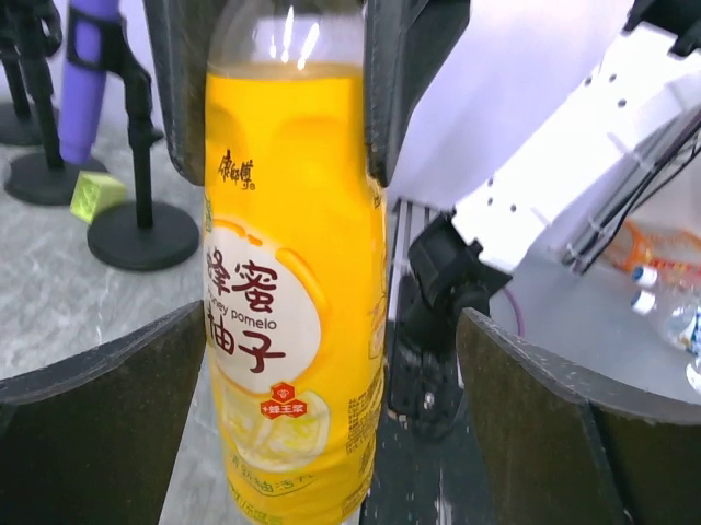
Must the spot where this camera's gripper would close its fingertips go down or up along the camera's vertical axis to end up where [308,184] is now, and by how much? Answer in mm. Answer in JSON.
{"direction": "up", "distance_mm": 37}

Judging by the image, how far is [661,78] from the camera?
11.06 inches

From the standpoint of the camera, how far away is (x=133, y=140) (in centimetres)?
39.4

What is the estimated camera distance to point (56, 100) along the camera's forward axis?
0.556 meters

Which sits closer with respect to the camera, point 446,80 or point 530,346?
point 530,346

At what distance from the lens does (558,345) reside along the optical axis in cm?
53.4

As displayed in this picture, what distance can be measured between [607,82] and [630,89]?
18 millimetres

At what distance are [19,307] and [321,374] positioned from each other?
383 millimetres

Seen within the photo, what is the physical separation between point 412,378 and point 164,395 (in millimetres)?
342

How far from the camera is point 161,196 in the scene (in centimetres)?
55.0

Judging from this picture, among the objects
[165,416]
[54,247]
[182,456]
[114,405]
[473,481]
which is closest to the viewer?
[114,405]

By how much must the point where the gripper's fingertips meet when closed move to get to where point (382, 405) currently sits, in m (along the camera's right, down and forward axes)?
(0.038, 0.114, 0.253)

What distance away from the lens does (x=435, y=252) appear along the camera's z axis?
386 millimetres

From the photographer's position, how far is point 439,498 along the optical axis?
0.351m

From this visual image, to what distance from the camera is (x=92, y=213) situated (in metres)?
0.479

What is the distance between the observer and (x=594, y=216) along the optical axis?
0.632 meters

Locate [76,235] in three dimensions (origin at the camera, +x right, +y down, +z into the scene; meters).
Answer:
(-0.297, -0.032, 0.463)

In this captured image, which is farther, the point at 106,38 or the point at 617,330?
the point at 617,330

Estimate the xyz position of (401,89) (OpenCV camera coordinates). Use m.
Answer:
(0.012, -0.042, 0.101)

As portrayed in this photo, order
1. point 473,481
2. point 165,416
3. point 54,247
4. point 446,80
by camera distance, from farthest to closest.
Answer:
point 446,80 → point 54,247 → point 473,481 → point 165,416

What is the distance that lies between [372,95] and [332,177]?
0.84 inches

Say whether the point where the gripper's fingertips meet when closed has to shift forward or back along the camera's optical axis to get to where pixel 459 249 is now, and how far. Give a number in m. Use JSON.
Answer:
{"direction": "forward", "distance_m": 0.220}

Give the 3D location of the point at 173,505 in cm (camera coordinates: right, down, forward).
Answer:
(-12.4, 17.0, 30.0)

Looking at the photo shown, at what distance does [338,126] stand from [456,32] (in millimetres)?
61

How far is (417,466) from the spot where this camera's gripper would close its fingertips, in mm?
276

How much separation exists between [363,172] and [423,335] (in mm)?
348

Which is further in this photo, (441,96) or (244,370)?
(441,96)
